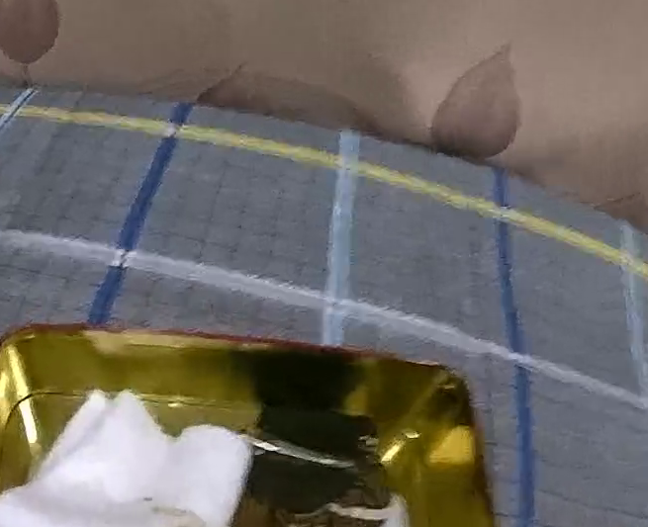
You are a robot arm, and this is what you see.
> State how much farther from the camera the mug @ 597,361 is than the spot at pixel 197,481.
I can't find the mug in this picture.
> In this picture, how far from the camera is the spot at pixel 39,51?
About 353 mm from the camera.
